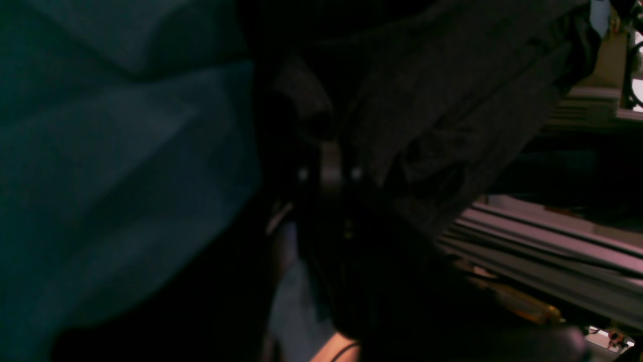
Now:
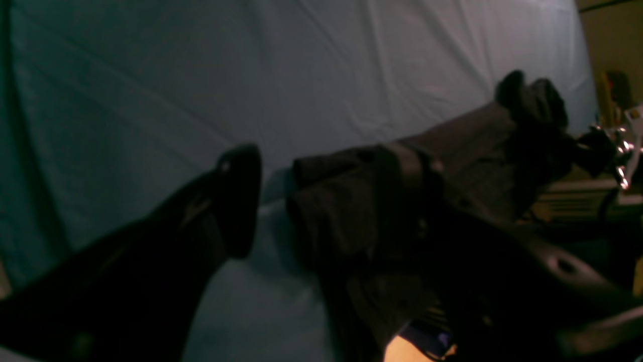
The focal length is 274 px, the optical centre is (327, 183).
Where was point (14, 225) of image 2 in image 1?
out of view
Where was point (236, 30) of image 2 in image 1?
out of view
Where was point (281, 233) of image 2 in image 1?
[220, 145]
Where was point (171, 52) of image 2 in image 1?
out of view
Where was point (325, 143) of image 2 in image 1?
out of view
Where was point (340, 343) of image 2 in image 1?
[325, 297]
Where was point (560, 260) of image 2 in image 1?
on the gripper
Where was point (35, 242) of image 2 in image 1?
out of view
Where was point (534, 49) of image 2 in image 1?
out of view
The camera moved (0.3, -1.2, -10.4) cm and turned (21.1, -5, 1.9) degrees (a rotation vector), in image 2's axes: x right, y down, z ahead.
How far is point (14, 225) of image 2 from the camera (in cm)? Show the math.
Same point in image 1: out of view, so can't triangulate
Estimated depth ≈ 12.6 cm
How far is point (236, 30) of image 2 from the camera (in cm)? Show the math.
Same point in image 1: out of view, so can't triangulate
Estimated depth ≈ 20.1 cm
